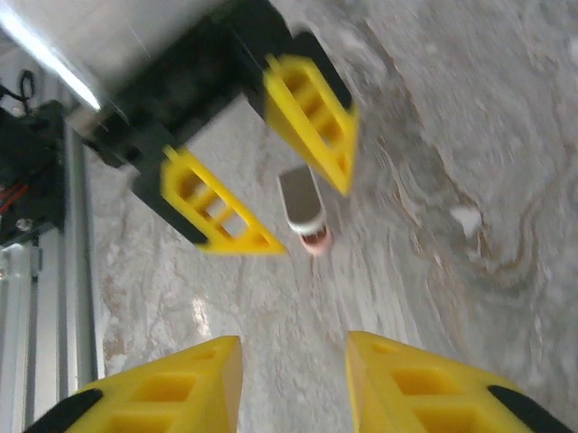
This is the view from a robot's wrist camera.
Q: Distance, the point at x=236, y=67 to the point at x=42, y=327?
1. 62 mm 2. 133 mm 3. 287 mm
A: 3
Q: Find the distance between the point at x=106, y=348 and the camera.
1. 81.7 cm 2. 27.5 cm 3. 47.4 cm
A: 2
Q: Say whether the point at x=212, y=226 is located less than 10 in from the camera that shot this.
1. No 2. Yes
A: 2
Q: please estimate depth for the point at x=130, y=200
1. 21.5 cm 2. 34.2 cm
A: 2
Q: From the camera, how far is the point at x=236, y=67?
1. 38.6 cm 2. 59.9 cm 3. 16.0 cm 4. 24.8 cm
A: 3
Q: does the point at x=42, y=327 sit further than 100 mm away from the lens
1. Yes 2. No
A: 1
